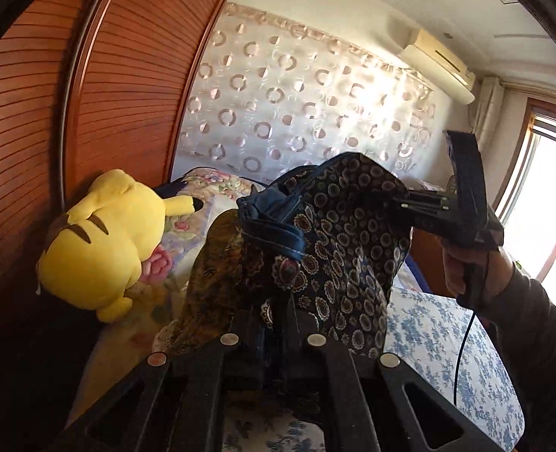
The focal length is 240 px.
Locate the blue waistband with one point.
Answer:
(276, 224)

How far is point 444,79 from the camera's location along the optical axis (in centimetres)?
144.4

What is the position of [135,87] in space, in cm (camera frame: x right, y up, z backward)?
(-41.9, 42.0, -51.8)

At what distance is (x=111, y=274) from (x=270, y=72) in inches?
73.85

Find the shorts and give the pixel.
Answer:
(341, 254)

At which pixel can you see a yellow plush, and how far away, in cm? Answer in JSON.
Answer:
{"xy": [104, 247], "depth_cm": 37.0}

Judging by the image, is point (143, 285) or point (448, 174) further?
point (448, 174)

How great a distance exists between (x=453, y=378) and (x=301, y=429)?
0.986 feet

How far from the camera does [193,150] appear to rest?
6.254 ft

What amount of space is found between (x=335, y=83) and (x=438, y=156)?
1.290m

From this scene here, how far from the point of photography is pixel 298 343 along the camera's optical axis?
2.97 inches

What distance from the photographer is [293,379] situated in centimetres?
6.1

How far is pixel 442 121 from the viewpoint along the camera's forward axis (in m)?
1.795

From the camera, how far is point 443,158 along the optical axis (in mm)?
1968

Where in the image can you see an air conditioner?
(436, 64)

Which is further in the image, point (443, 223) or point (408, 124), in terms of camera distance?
point (408, 124)

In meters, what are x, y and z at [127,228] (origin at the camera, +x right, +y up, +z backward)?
(-0.331, -0.001, -0.447)

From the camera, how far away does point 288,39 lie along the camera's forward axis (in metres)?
1.508

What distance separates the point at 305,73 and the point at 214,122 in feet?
2.852

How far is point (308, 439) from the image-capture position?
14.5cm

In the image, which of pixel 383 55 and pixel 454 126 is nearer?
pixel 383 55

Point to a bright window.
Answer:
[547, 201]

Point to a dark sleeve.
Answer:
[535,328]
